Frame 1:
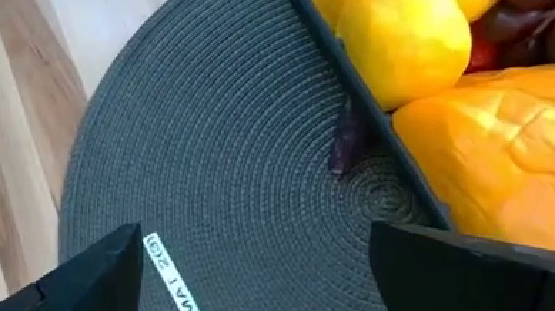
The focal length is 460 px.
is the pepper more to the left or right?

Right

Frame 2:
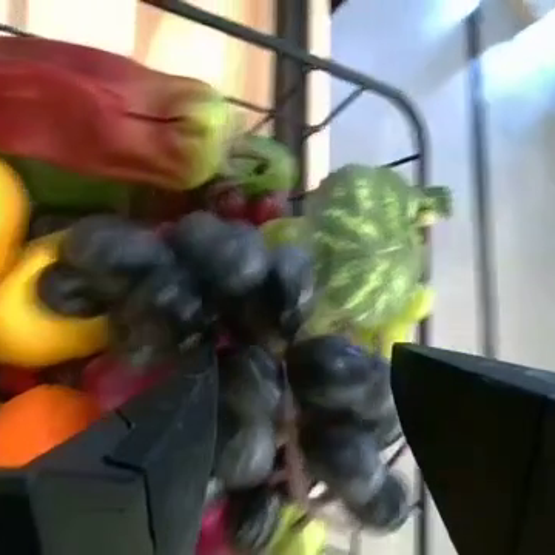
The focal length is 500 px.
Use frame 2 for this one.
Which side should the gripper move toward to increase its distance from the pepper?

Right

